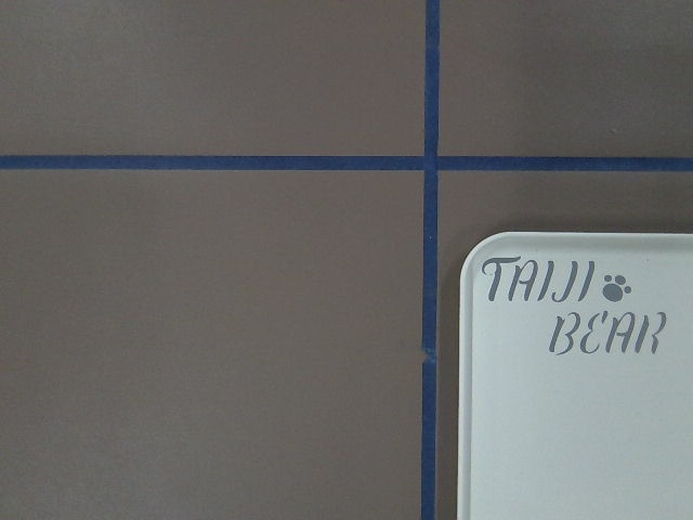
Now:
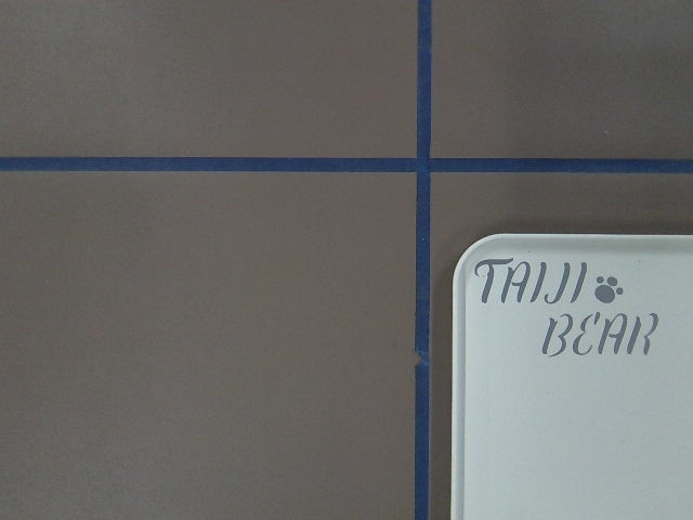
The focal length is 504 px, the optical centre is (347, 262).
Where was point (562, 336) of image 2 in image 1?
[569, 334]
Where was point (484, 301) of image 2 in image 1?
[491, 299]
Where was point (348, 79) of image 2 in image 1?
[356, 78]
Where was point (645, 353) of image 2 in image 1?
[653, 352]
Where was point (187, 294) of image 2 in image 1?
[196, 291]
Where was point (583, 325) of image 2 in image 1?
[590, 324]
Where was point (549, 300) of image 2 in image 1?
[556, 298]
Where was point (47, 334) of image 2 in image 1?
[58, 330]
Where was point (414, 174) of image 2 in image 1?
[421, 173]
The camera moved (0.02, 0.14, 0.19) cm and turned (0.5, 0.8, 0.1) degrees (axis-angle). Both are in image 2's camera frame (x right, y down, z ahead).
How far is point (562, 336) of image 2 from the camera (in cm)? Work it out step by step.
Same point in image 1: (569, 334)
Lens distortion: small
Without the rotation = (569, 334) rotated by (-0.5, -0.8, -0.1) degrees = (561, 338)
Disparity in y = 338 − 336 = 2 px, too small to triangulate
Depth ≈ 35.4 cm
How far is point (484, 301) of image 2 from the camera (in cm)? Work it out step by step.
Same point in image 1: (491, 299)
Lens distortion: small
Without the rotation = (491, 299) rotated by (-0.5, -0.8, -0.1) degrees = (484, 303)
Disparity in y = 303 − 301 = 2 px, too small to triangulate
Depth ≈ 35.3 cm
